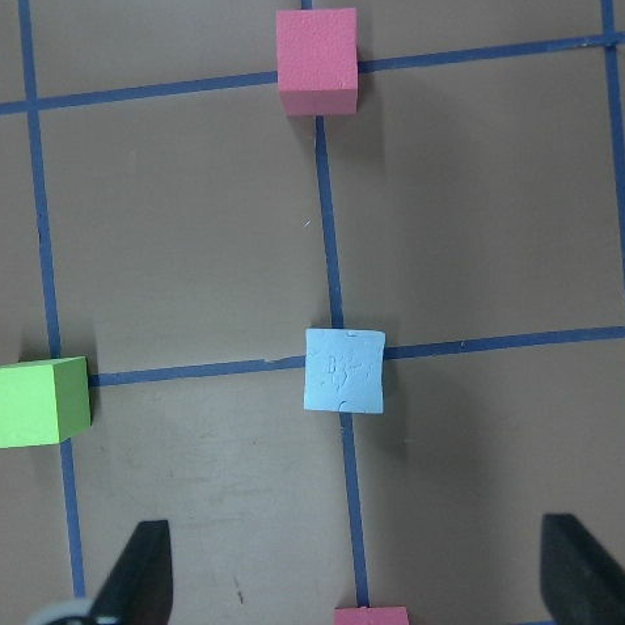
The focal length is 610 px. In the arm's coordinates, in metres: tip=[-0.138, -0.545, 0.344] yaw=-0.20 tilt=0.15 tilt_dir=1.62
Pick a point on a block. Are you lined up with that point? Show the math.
Block: at (315, 38)
Going straight down, the gripper lands at: (340, 404)
Offset right in the image ≈ -0.013 m
Offset up in the image ≈ 0.268 m
Image right, in the arm's axes = (cos(yaw), sin(yaw)) = (cos(-0.20), sin(-0.20)) = (0.980, -0.199)
Image up, in the arm's axes = (-sin(yaw), cos(yaw)) = (0.199, 0.980)
Move = offset right × image right + offset up × image up = -0.013 × (0.980, -0.199) + 0.268 × (0.199, 0.980) = (0.041, 0.265) m
Target = tip + move = (-0.138, -0.545) + (0.041, 0.265) = (-0.097, -0.280) m
Length of the move = √(0.041² + 0.265²) = 0.268 m
Lined up (within 0.02 m)? 0.268 ≥ 0.02, so no
